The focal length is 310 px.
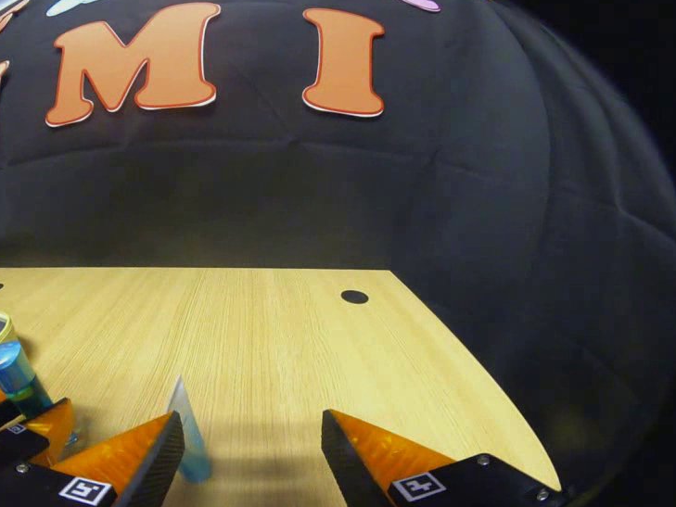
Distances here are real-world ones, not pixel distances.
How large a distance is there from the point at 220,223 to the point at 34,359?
1.447ft

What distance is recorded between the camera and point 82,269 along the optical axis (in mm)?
493

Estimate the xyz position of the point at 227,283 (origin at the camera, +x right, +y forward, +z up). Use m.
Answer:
(-0.207, 0.531, -0.063)

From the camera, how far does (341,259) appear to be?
2.193ft

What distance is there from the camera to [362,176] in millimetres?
595

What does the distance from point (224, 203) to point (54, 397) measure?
477 mm

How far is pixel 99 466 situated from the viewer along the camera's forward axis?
0.05m

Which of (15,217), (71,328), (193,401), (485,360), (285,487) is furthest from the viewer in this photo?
(485,360)

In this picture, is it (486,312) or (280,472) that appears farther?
(486,312)

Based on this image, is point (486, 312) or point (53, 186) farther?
point (486, 312)

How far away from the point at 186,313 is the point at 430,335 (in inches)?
15.42

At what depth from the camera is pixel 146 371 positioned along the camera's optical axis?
268 millimetres

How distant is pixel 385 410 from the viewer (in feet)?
0.93

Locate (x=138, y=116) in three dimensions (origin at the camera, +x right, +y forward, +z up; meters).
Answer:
(-0.336, 0.409, 0.310)

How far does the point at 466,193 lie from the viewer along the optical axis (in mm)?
679

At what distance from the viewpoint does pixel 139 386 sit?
241 mm

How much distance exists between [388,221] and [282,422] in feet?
1.69

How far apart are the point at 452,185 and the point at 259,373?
24.05 inches

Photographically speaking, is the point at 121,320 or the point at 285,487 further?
the point at 121,320

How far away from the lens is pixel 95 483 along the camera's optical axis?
4.0cm

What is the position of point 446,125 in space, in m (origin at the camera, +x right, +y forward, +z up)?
(0.275, 0.602, 0.331)

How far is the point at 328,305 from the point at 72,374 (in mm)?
411

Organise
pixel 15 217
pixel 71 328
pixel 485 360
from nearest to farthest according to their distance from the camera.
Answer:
pixel 71 328 < pixel 15 217 < pixel 485 360
